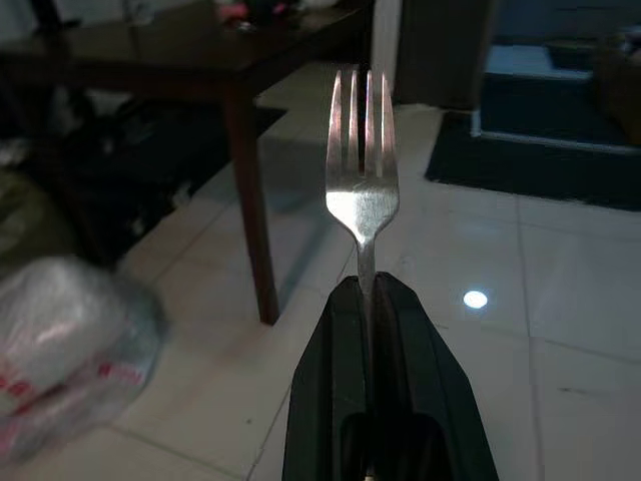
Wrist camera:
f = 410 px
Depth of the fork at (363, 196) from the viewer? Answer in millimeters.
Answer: It's about 119 mm away.
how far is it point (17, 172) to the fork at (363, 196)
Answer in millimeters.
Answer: Just about 1178 mm.
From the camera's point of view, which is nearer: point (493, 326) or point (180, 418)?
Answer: Going with point (180, 418).
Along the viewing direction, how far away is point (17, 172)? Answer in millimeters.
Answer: Close to 1006 mm.
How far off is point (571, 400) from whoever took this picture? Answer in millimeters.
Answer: Approximately 910 mm.
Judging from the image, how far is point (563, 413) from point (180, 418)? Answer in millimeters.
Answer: 847 mm
